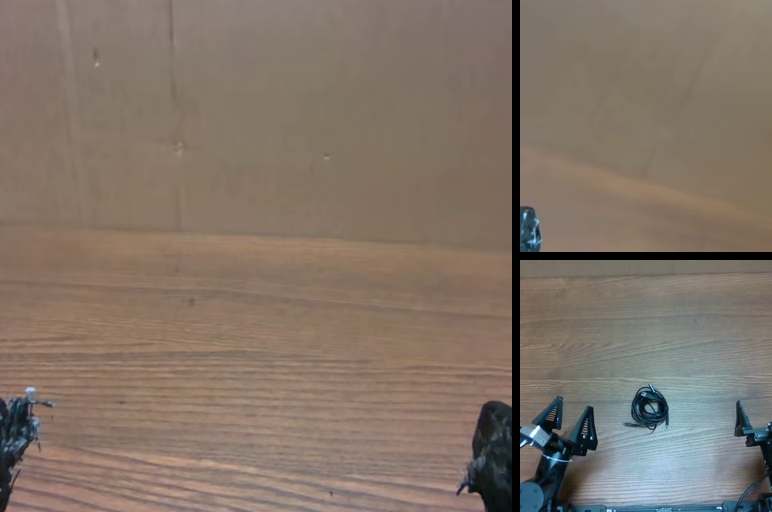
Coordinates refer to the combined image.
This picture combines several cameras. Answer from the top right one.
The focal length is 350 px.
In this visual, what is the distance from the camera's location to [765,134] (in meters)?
0.772

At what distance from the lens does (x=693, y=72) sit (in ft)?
2.186

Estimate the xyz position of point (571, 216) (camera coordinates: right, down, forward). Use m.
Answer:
(-0.100, 0.125, 0.517)

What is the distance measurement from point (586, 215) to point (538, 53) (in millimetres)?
266

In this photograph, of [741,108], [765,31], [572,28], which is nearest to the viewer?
[572,28]

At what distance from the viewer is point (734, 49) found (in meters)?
0.667

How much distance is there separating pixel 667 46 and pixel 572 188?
0.958 ft

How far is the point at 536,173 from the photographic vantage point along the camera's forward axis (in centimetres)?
57.8

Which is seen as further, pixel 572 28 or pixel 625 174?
pixel 625 174

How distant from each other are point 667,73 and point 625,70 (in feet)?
0.258

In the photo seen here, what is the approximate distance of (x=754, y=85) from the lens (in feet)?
2.334

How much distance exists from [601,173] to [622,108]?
125 mm

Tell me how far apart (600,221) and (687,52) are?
0.332m

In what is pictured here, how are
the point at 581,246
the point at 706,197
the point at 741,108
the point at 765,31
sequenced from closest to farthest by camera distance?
the point at 581,246, the point at 765,31, the point at 741,108, the point at 706,197

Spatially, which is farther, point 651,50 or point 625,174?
point 625,174

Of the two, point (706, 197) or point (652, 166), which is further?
point (706, 197)

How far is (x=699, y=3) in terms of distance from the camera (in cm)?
61.4

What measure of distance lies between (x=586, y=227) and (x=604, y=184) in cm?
13.2

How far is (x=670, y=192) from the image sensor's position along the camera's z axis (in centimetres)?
72.7

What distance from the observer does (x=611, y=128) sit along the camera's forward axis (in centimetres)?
67.0

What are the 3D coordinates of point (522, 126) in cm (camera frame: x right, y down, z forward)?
(-20.2, 0.0, 62.8)

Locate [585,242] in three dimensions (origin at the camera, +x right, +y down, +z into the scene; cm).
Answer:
(-7.5, 15.1, 48.1)

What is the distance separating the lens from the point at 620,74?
24.94 inches
